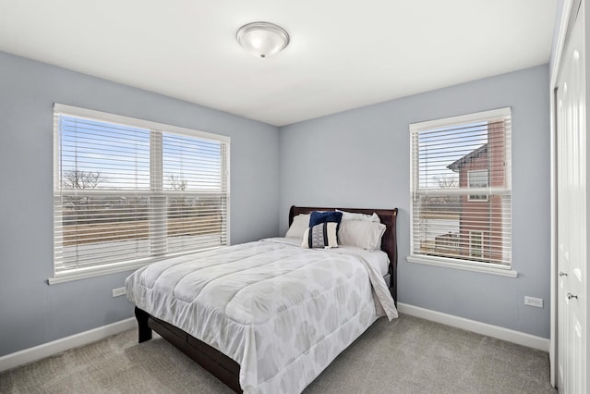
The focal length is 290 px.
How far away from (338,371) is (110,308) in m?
2.25

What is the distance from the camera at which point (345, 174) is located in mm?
3843

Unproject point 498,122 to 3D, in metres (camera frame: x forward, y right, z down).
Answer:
(2.76, 1.95, -0.71)

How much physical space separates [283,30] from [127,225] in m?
2.43

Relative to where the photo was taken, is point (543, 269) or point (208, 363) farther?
point (543, 269)

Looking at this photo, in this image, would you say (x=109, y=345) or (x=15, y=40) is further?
(x=109, y=345)

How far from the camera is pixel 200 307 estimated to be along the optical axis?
1.88 metres

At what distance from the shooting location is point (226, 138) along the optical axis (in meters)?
3.89

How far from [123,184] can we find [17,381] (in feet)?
5.67

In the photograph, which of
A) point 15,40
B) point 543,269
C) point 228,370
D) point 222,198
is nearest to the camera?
point 228,370

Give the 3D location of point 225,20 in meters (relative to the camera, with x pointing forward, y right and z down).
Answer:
(1.90, -0.46, -1.17)

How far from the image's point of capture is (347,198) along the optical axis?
12.5 ft

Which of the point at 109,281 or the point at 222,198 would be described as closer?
the point at 109,281

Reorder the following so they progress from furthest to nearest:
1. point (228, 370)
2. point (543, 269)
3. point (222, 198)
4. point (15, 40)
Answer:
point (222, 198)
point (543, 269)
point (15, 40)
point (228, 370)

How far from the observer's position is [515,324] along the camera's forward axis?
264 cm

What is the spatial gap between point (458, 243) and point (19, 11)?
398 centimetres

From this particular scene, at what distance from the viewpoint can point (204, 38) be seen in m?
2.11

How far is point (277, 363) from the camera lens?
5.40 ft

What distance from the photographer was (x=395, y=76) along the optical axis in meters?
2.78

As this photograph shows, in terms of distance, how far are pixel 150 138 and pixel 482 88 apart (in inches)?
137

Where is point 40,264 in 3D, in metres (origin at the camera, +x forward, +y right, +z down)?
(2.44, -2.16, 0.57)

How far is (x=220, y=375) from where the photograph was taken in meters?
1.83

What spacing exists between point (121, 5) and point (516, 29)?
262 cm
